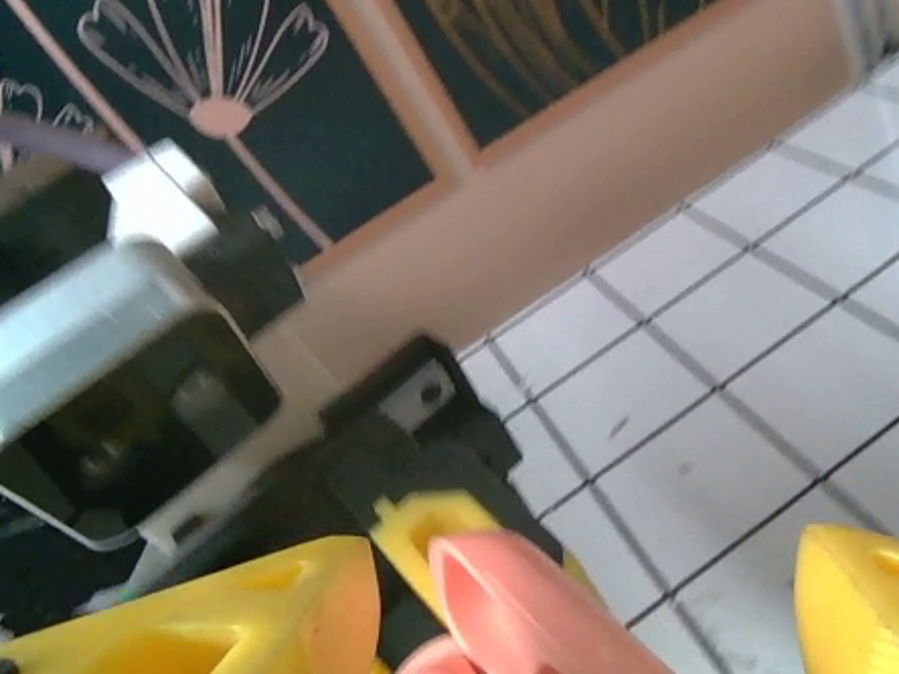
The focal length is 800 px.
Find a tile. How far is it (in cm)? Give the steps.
Location: (693, 490)
Endpoints: (634, 534), (762, 438)
Size in pixels = √((762 - 634)² + (534 - 438)²) = 160 px
Actual size ≈ 9.1 cm
Distance = focal length × actual size / size in pixels = 800 × 9.1 / 160 = 45.5 cm
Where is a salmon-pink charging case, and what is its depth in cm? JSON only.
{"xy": [535, 672], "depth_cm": 10.9}
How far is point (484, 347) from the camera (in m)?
0.659
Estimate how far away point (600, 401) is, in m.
0.545
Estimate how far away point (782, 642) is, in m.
0.366
